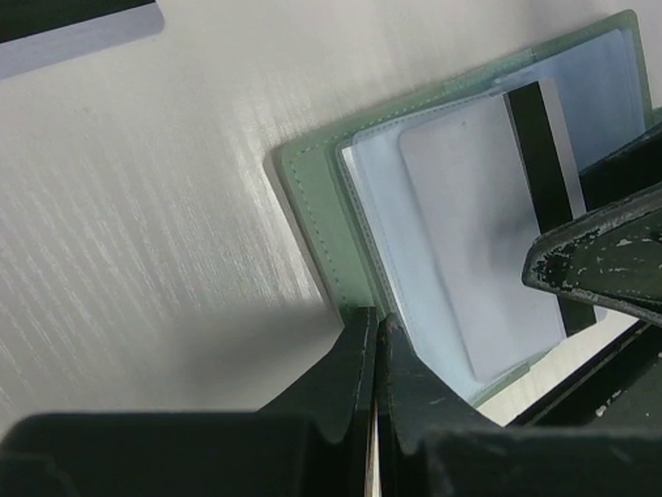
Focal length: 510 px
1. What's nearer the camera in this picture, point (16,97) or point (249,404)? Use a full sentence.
Of point (16,97) and point (249,404), the camera is closer to point (16,97).
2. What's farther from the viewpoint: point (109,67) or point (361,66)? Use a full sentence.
Of the pair point (109,67) and point (361,66), the one farther out is point (361,66).
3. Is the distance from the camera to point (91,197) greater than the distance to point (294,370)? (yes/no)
No
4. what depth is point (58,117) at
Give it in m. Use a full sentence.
The distance between the lens and point (58,117) is 0.118 meters.
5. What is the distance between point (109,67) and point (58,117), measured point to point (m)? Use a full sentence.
distance from point (109,67) to point (58,117) is roughly 0.016 meters
